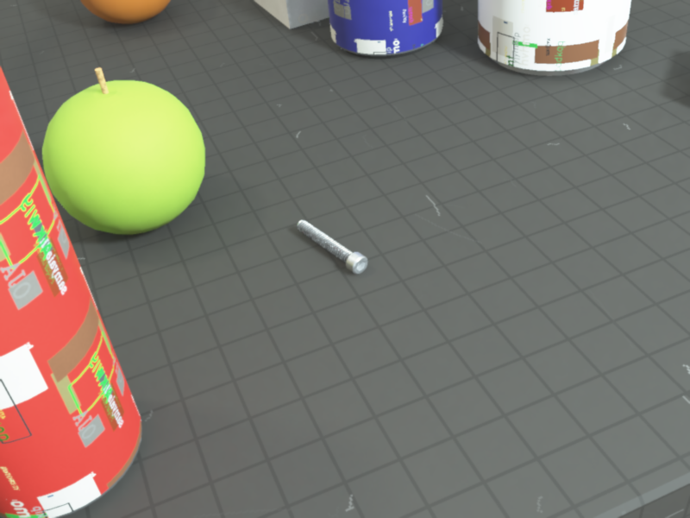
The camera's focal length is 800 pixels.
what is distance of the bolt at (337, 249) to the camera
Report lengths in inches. ~12.4 inches
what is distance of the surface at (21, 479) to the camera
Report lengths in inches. ~8.7 inches
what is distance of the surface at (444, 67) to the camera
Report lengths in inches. ~17.3 inches
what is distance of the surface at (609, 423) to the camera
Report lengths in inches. ~9.7 inches
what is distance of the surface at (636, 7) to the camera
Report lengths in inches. ~18.7 inches
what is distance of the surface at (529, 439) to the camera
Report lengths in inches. ~9.6 inches
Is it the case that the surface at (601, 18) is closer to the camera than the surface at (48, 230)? No
